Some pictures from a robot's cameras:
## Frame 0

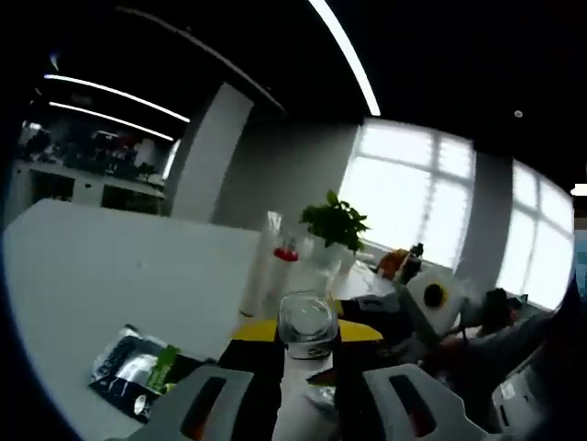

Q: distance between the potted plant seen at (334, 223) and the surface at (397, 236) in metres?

approx. 1.60 meters

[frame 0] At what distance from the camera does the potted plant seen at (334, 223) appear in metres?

approx. 0.99 meters

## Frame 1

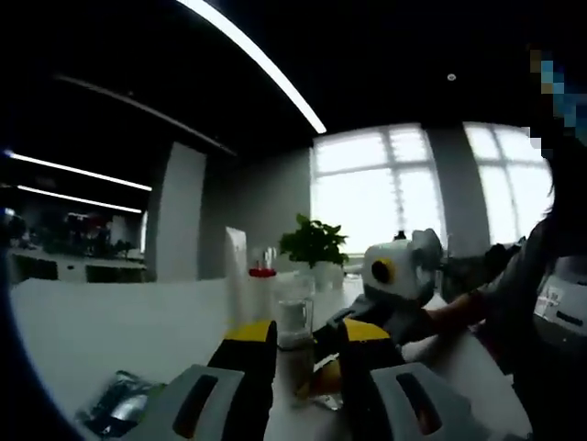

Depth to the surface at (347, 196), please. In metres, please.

approx. 2.56 meters

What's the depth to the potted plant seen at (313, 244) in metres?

approx. 1.00 meters

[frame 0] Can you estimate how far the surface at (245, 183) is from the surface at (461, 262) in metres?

approx. 3.69 meters

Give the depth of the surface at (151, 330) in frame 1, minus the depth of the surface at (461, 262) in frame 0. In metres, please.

-1.50 meters

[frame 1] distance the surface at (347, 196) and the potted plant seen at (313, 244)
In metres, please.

approx. 1.74 meters

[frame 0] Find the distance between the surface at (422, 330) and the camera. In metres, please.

approx. 0.16 meters

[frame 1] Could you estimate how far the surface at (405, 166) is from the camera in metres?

approx. 2.25 meters

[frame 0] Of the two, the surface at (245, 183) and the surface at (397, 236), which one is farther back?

the surface at (245, 183)

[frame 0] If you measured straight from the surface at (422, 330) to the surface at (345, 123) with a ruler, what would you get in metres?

approx. 3.17 meters

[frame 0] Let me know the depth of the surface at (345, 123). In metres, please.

approx. 2.71 meters

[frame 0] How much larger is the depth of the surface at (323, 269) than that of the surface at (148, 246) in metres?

approx. 0.48 meters

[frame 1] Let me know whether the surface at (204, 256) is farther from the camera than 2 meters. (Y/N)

Y

